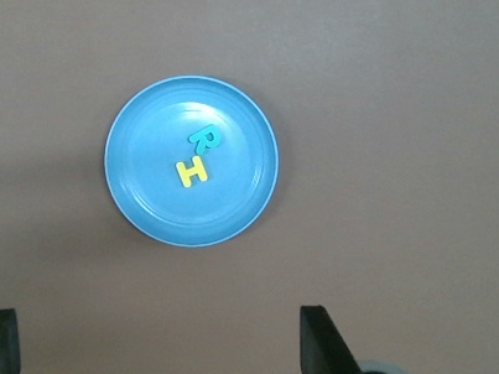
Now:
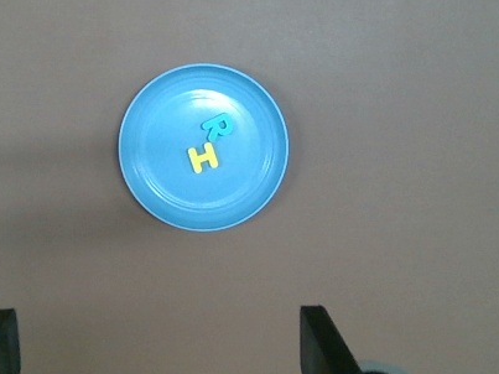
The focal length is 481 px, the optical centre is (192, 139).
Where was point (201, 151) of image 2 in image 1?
[189, 165]
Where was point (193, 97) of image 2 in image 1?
[179, 110]
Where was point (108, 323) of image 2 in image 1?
[105, 345]
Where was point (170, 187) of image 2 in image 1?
[160, 203]
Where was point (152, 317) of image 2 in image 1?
[150, 337]
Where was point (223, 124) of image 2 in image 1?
[210, 136]
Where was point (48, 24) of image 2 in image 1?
[30, 43]
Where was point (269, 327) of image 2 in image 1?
[269, 342]
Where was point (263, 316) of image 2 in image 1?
[262, 331]
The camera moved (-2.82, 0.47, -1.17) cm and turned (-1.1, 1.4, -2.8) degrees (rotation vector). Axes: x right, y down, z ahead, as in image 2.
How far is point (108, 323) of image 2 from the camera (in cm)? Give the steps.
Match in image 1: (105, 345)
Lens distortion: small
With the camera's turn undone = (105, 345) rotated by (1.1, -1.4, 2.8) degrees = (84, 330)
Shift in x = 84 − 108 = -24 px
Pixels from centre = 84 − 192 = -108 px
Depth = (focal length × move right − pixels from centre × move ahead) ÷ shift = (481 × (-2.82) − (-108) × (-1.17)) ÷ (-24) = (-1356.42 − 126.36) ÷ (-24) = -1482.78 ÷ (-24) = 61.8 cm
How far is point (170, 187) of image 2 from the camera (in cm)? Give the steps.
Match in image 1: (160, 203)
Lens distortion: small
With the camera's turn undone = (160, 203) rotated by (1.1, -1.4, 2.8) degrees = (145, 192)
Shift in x = 145 − 170 = -25 px
Pixels from centre = 145 − 192 = -47 px
Depth = (focal length × move right − pixels from centre × move ahead) ÷ shift = (481 × (-2.82) − (-47) × (-1.17)) ÷ (-25) = (-1356.42 − 54.99) ÷ (-25) = -1411.41 ÷ (-25) = 56.5 cm
